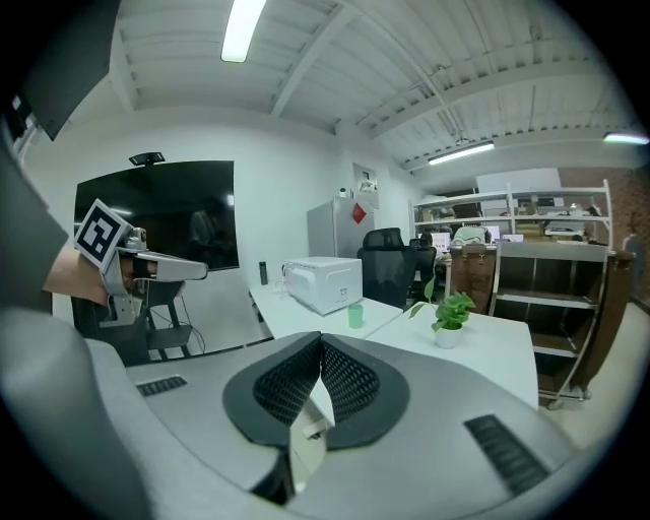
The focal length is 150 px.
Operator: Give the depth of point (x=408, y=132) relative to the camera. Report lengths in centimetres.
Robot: 192.5 cm
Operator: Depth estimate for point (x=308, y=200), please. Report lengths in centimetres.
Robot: 173.2 cm
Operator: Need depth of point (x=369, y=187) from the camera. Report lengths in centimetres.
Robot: 196.3 cm
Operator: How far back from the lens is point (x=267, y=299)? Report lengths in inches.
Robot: 40.5 in
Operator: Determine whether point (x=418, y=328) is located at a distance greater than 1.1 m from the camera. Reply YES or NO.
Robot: NO
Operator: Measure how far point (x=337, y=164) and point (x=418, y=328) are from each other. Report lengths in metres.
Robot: 2.140 m
